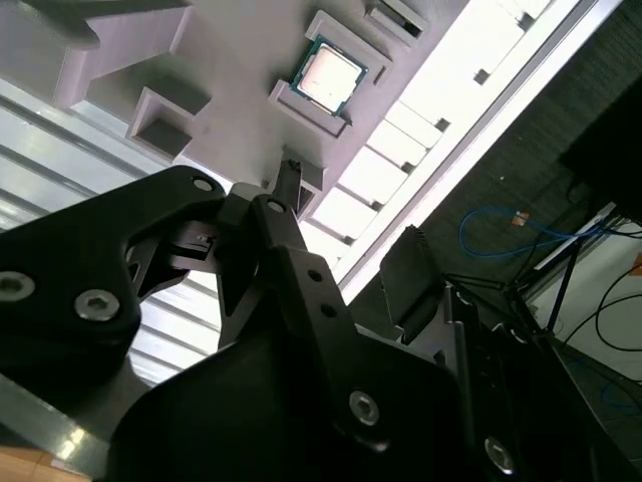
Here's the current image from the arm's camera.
Operator: What's the camera depth reading for point (134,133)? [centimeters]
Robot: 24.9 cm
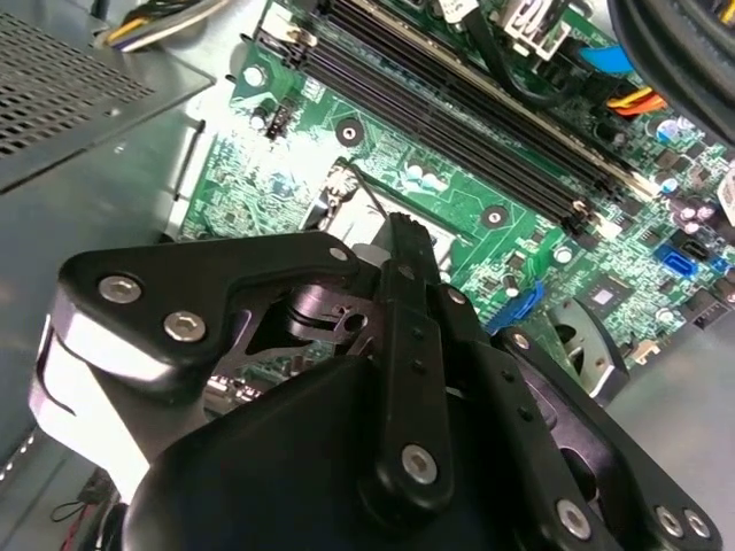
Operator: What's the camera depth reading for point (378,449)? [centimeters]
Robot: 6.4 cm
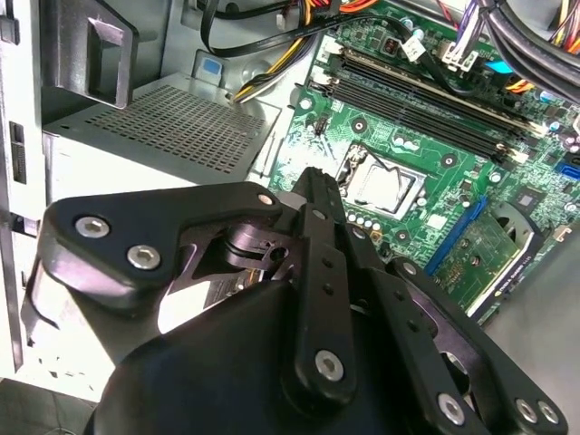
Operator: What's the camera depth reading for point (186,413)? [centimeters]
Robot: 5.3 cm
